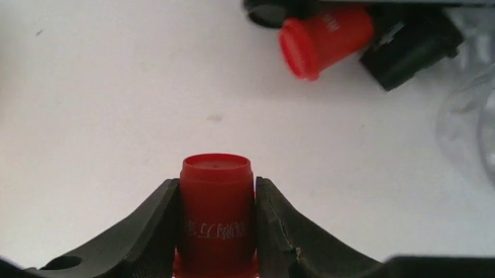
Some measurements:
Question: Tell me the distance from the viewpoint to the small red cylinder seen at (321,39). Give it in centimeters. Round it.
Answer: It's roughly 20 cm from the lens.

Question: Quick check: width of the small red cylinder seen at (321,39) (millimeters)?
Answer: Maybe 27 mm.

